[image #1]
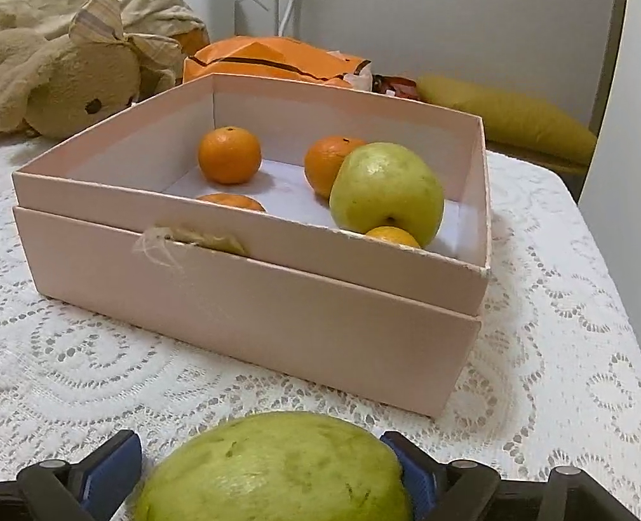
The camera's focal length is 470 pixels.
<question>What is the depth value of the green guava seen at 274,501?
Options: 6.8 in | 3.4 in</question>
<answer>3.4 in</answer>
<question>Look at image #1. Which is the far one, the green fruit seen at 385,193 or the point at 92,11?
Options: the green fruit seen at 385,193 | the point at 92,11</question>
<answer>the point at 92,11</answer>
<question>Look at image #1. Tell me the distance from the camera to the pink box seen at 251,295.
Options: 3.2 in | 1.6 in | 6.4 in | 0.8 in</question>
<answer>6.4 in</answer>
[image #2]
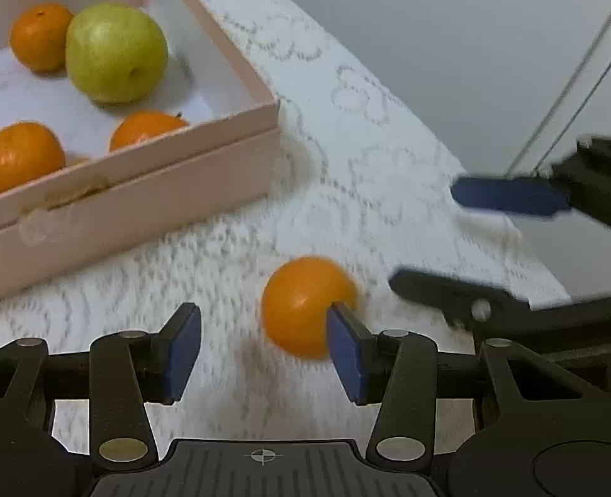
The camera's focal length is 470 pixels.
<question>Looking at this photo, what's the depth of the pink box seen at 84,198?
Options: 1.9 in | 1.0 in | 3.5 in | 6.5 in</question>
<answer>6.5 in</answer>
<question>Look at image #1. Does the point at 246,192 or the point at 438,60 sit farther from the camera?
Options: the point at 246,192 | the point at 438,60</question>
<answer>the point at 438,60</answer>
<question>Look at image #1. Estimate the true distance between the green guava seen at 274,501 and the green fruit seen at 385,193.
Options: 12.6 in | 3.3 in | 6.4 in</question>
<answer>6.4 in</answer>
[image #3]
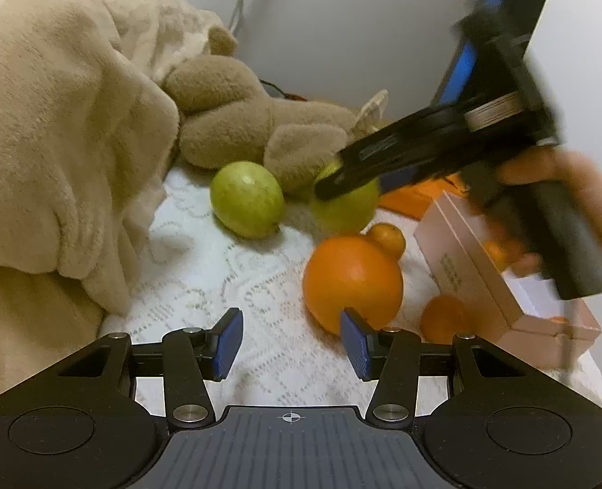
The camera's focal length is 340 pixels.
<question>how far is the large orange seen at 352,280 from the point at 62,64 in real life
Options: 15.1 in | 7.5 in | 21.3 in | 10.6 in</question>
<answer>7.5 in</answer>
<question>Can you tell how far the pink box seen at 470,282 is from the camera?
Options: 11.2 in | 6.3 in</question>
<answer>11.2 in</answer>
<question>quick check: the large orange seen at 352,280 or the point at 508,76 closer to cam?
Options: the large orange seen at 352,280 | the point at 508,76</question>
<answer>the point at 508,76</answer>
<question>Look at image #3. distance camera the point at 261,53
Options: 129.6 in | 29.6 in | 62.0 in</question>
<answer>62.0 in</answer>
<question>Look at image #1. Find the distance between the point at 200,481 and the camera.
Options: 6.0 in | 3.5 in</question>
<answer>3.5 in</answer>
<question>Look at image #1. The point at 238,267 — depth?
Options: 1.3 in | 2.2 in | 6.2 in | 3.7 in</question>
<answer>6.2 in</answer>
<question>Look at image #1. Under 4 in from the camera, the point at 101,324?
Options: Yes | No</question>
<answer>No</answer>
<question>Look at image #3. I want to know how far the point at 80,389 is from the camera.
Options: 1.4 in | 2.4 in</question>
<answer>2.4 in</answer>
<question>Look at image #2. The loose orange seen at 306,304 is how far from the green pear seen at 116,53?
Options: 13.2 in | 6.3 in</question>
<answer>6.3 in</answer>
